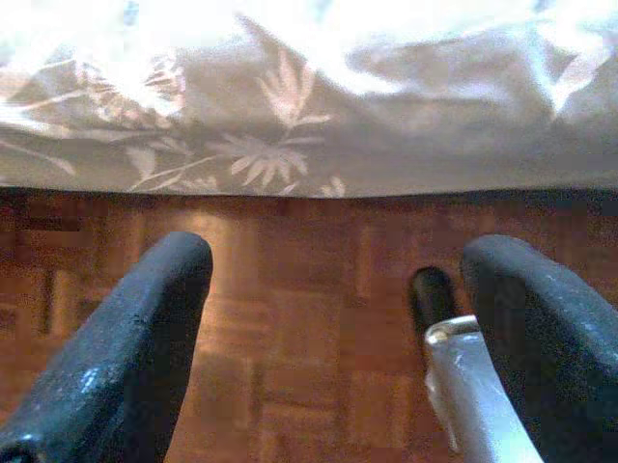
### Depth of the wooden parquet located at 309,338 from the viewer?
Looks like 67.9 centimetres.

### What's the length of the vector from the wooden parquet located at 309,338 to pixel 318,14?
approx 54.1 centimetres

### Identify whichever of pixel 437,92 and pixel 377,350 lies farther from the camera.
Pixel 377,350 is more distant.

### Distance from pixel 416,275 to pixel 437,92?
Just about 44.3 centimetres.

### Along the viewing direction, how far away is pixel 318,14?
Close to 25.0 centimetres.

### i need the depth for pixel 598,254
62.0 centimetres.

